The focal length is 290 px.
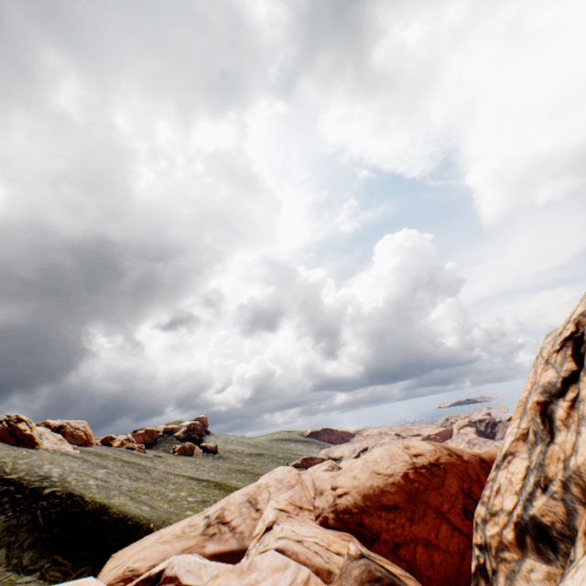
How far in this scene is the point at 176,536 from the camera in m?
16.0

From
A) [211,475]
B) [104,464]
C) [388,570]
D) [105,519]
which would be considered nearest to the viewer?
[388,570]

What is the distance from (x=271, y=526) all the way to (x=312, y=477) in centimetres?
529

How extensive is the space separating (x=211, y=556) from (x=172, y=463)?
66553mm

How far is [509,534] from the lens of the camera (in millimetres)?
9320

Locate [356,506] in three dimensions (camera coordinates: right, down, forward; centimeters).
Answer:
(339, 1140, 1562)

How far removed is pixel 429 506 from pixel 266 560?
11.3 m

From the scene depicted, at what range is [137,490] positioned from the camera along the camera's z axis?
45.6 m

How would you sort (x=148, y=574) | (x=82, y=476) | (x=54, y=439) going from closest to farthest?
(x=148, y=574)
(x=82, y=476)
(x=54, y=439)

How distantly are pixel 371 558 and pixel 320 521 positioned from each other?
21.4 feet

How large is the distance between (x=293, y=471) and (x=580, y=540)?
16.4 meters

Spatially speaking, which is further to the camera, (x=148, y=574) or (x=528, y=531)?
(x=148, y=574)

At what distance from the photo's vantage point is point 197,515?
1792 centimetres

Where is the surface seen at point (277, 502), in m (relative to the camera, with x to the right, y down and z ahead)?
(-0.85, 11.84, 16.58)

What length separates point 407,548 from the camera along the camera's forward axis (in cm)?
1433

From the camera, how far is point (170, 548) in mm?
15164

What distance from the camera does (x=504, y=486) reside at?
10.5 m

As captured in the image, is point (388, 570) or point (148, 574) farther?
point (148, 574)

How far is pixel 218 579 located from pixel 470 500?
44.7ft

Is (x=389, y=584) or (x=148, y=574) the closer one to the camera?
(x=389, y=584)

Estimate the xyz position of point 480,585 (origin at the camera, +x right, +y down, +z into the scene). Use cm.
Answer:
(682, 1066, 1067)

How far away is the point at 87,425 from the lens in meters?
68.3

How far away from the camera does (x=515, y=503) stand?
9664 mm
